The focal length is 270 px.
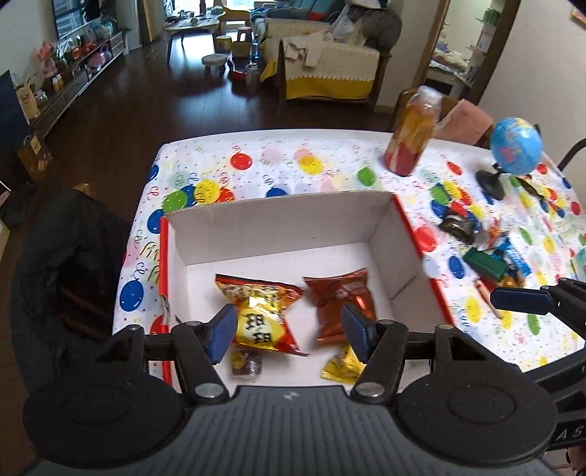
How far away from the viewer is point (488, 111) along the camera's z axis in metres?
0.960

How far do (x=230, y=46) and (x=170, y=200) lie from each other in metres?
2.921

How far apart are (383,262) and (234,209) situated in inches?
8.48

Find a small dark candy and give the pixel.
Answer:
(247, 363)

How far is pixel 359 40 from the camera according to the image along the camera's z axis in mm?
1557

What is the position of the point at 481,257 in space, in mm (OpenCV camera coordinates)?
(341, 23, 402)

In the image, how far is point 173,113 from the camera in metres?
1.829

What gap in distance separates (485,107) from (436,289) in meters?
1.296

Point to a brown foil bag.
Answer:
(338, 304)

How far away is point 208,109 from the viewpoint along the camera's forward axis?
1.878 meters

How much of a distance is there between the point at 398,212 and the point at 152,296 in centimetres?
33.2

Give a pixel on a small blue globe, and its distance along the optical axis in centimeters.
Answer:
(514, 146), 40.6 centimeters

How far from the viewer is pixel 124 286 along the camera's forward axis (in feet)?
1.078

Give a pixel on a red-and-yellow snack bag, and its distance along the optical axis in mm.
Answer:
(262, 314), 272 mm

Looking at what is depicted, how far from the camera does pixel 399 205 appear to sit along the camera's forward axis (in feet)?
1.037

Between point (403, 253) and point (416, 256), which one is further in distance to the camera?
point (403, 253)

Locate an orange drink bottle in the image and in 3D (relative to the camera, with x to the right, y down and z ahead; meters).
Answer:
[412, 131], at (0.221, -0.204, 0.431)

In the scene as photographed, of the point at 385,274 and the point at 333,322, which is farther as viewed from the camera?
the point at 385,274

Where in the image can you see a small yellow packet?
[343,364]

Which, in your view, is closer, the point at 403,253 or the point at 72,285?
the point at 403,253

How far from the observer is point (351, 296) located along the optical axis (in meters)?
0.304

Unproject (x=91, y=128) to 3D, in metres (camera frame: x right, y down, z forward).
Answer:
(-1.644, -0.965, 1.688)

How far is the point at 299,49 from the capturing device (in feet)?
4.816
